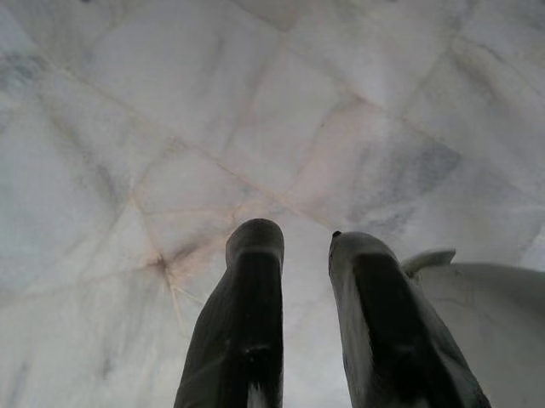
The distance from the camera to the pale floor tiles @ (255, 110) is 67.1 centimeters.
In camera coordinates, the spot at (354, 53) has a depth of 66.5 centimeters.
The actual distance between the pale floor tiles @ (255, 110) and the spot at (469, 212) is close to 44.1 centimeters.
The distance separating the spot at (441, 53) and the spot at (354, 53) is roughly 16.4 centimeters.
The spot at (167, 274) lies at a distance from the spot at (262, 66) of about 44.2 centimeters.
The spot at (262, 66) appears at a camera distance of 67.7 centimeters.
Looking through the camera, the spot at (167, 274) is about 66.0 centimeters away.
